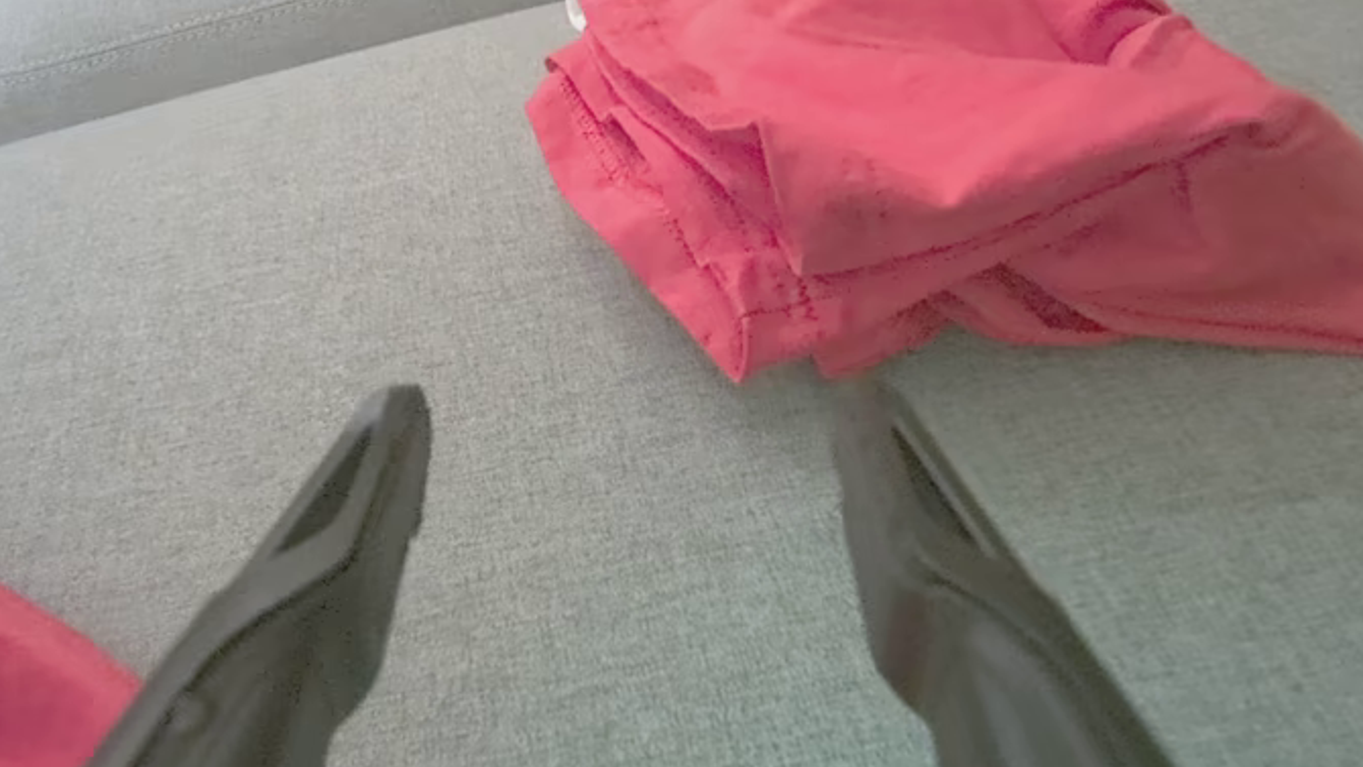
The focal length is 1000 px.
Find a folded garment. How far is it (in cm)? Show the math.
Position in the image: (942, 110)
Edges: (548, 163), (1353, 132)
Apparent size = √((1353 - 548)² + (163 - 132)²) = 806 px
Actual size ≈ 16.7 cm
Depth = focal length × actual size / apparent size = 1000 × 16.7 / 806 = 20.7 cm
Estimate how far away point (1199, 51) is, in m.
0.232
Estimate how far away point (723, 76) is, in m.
0.226
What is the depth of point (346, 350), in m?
0.252
